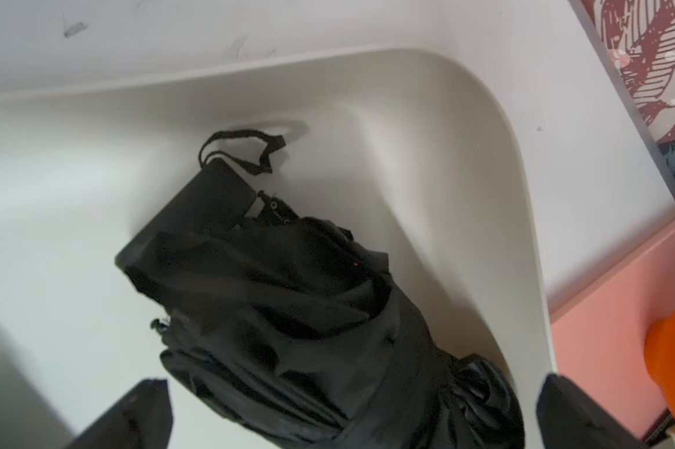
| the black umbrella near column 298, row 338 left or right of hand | Left. |
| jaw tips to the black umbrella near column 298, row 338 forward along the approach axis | 3.0 cm. |
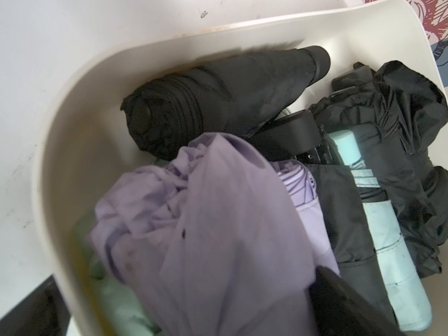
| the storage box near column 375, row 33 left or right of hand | Right. |
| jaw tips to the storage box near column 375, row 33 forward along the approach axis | 22.8 cm. |
